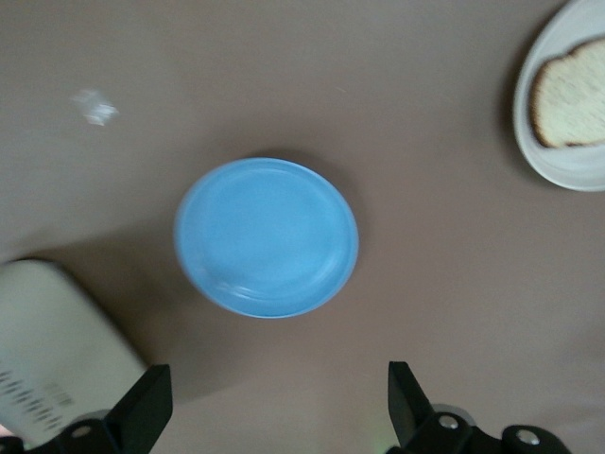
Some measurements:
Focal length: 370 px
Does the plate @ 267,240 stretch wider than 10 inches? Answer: no
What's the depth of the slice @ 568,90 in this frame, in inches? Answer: 14
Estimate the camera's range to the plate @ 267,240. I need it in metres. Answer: 0.43
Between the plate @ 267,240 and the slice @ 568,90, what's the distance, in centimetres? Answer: 34
